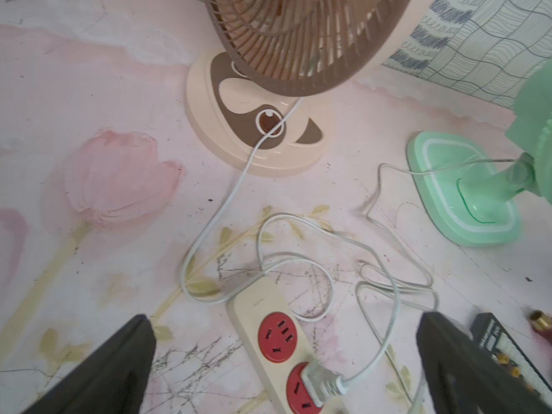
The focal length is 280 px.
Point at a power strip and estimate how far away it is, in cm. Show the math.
Location: (260, 311)
Opposite edges: (258, 373), (309, 344)
Apparent span = √((309 − 258)² + (373 − 344)²) = 59 px
Actual span ≈ 5.0 cm
Depth = focal length × actual span ÷ apparent span = 280 × 5.0 ÷ 59 = 23.7 cm
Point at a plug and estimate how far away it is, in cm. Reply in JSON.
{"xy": [323, 383], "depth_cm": 21.8}
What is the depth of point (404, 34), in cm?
19.0
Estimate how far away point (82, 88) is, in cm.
32.9
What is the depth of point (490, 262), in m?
0.43
